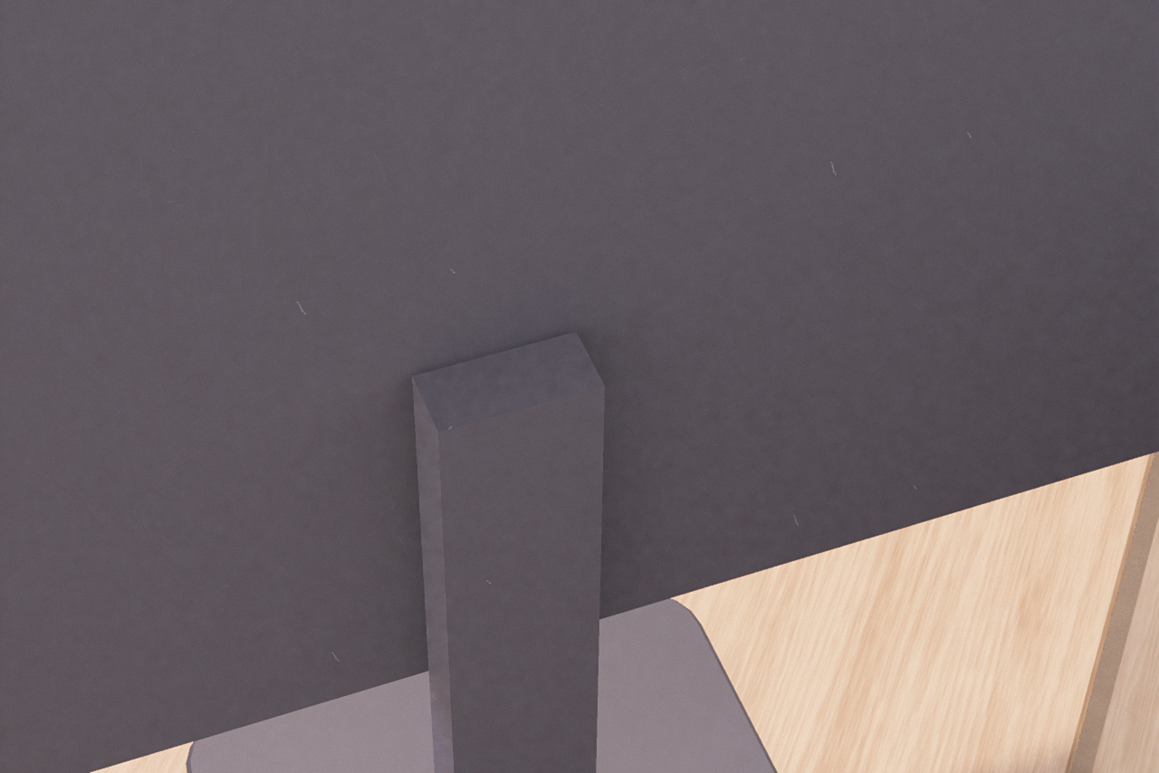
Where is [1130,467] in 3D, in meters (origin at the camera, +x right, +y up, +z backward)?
(0.243, -0.036, -1.193)

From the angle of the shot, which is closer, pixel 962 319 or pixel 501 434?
pixel 501 434

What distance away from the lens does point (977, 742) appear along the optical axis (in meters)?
1.09

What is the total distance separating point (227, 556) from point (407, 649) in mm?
97

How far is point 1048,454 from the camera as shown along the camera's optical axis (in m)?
1.01

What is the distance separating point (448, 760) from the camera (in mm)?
972

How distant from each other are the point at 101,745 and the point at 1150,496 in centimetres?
94.4

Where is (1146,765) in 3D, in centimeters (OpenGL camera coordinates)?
(41.1, -27.4, -195.7)

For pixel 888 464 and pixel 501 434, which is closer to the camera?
pixel 501 434

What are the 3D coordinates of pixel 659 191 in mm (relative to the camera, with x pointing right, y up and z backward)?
(25, 60, -830)

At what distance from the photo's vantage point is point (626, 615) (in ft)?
3.68

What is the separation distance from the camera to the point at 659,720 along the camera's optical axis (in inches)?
42.81

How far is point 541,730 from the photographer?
0.97 meters

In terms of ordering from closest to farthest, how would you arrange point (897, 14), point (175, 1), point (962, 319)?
point (175, 1) → point (897, 14) → point (962, 319)

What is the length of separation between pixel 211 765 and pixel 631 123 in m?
0.39

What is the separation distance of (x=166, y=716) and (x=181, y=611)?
0.181ft

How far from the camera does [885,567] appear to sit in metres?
1.15

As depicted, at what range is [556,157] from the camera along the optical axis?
31.62 inches

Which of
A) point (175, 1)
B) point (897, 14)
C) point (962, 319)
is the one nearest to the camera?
point (175, 1)

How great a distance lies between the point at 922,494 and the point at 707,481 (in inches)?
3.88

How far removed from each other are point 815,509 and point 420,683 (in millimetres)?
206

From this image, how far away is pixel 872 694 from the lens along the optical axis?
43.66 inches

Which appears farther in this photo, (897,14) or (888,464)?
(888,464)
